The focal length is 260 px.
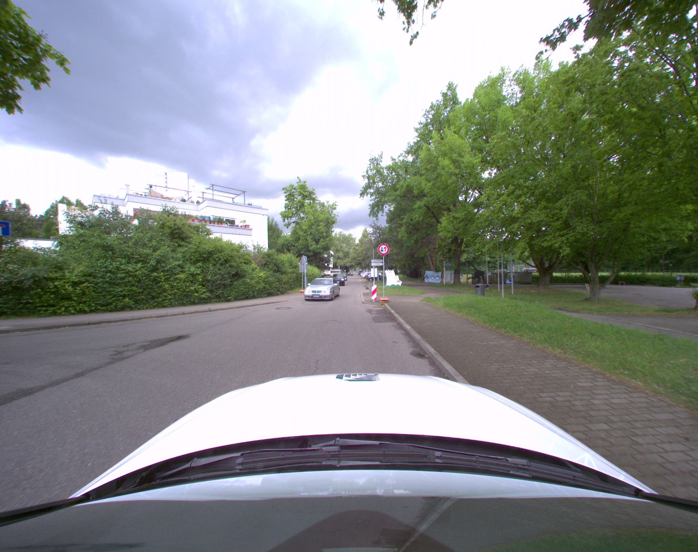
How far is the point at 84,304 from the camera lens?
948cm

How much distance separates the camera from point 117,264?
10.0 meters

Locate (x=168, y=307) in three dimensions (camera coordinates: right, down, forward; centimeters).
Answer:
(-809, 142, 1140)

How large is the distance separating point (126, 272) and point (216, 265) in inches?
146

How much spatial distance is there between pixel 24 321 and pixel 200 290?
210 inches

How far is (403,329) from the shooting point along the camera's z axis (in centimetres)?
707

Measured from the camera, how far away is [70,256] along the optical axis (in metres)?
10.9

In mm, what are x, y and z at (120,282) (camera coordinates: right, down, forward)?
(-9088, 326, 10179)

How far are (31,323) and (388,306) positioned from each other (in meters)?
11.8

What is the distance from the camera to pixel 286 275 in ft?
65.5

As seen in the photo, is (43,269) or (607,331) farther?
(43,269)

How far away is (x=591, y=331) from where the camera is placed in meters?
4.90

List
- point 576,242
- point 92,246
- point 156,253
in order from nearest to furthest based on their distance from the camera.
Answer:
point 92,246 < point 156,253 < point 576,242

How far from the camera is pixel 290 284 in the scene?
2128 cm

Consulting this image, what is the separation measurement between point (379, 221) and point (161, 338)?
24.4 metres

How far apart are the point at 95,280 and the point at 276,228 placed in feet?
108

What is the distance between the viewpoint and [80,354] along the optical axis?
5.21 m

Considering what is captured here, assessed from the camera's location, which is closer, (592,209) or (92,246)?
(92,246)

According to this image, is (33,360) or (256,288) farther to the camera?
(256,288)

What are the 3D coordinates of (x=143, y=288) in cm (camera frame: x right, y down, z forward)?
(-865, 56, 1074)

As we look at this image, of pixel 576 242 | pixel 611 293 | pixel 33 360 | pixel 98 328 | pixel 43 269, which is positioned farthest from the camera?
pixel 611 293

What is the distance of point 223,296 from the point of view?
45.0ft

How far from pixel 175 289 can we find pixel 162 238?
261 cm
